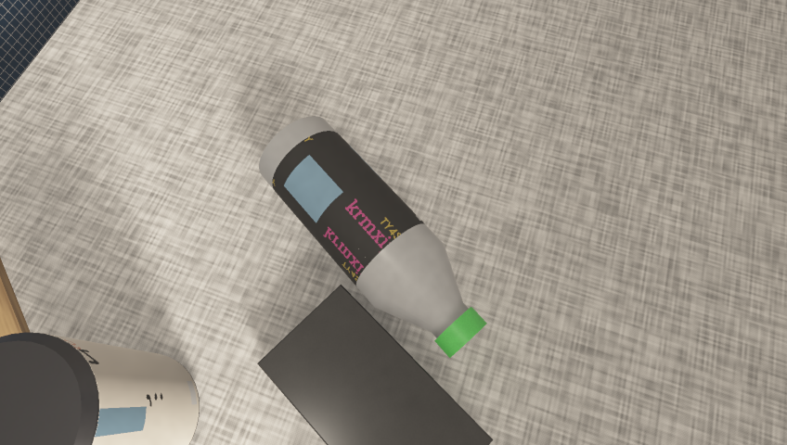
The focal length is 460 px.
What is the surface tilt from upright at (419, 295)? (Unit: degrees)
59
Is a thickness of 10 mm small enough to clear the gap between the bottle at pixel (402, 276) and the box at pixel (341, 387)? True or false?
false
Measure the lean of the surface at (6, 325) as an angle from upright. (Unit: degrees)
90
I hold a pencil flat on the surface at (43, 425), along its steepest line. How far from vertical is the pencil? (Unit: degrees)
90
